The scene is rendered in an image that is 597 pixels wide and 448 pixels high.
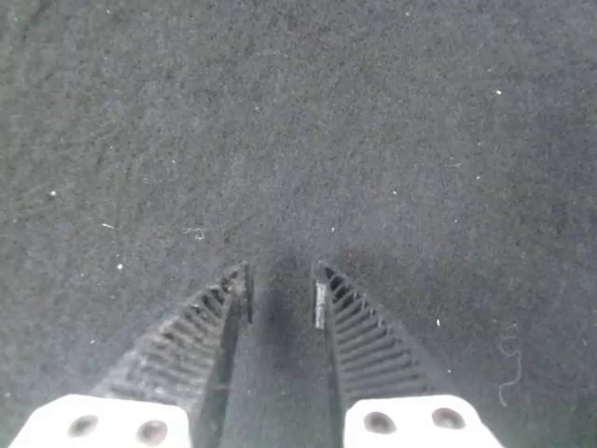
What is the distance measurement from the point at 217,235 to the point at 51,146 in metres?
0.060

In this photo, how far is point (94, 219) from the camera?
0.135 metres

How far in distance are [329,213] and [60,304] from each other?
0.090 metres

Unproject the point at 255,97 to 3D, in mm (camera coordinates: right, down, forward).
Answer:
(-13, -40, 140)

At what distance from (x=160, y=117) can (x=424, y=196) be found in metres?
0.090

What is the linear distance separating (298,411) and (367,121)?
96 millimetres

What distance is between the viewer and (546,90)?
145mm

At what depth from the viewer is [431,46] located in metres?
0.144

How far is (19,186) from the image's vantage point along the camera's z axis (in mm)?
134

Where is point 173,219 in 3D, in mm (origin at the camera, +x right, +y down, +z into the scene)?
(-38, 0, 136)

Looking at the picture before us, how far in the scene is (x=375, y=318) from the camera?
0.101 meters

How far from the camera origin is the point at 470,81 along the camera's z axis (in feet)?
0.471

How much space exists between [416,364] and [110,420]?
0.059m

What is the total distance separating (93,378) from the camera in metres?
0.132

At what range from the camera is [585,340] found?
0.139 meters

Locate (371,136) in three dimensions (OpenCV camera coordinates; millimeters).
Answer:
(26, -27, 141)

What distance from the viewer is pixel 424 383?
0.277 feet

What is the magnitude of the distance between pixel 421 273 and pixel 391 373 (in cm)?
5.8
